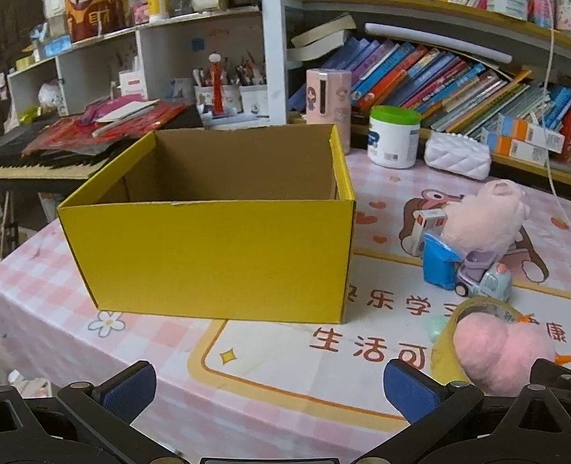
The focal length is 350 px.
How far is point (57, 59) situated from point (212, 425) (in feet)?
4.075

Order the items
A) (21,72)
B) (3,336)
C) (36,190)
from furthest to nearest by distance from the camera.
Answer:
1. (21,72)
2. (36,190)
3. (3,336)

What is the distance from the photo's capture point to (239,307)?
297 mm

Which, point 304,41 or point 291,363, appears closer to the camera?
point 291,363

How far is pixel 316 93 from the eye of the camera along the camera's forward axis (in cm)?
60.3

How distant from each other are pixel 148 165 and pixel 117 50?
1017 mm

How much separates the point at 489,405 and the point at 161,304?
282 mm

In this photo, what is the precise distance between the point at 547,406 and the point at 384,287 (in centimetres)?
27.7

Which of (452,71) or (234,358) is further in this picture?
(452,71)

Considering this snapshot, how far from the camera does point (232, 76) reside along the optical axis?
38.37 inches

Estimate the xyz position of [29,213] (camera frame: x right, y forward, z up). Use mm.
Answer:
(-1552, 1751, 167)

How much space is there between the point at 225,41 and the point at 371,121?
64.1 centimetres

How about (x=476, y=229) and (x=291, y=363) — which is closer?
(x=291, y=363)

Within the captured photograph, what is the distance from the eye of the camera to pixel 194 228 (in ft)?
0.837

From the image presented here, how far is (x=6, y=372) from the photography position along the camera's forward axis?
3.172ft

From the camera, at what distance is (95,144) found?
650mm

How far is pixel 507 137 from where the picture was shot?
1.979 ft

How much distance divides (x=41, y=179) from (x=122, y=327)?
59.0 cm

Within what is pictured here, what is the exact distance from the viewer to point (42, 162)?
71.6cm

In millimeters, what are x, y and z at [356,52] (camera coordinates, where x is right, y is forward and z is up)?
(157, 693, 398)

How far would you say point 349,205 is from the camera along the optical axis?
0.238 m

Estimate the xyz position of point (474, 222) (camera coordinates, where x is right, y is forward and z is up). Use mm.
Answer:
(198, 334, 15)

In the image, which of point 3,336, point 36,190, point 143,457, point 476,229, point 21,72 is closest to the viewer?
point 143,457
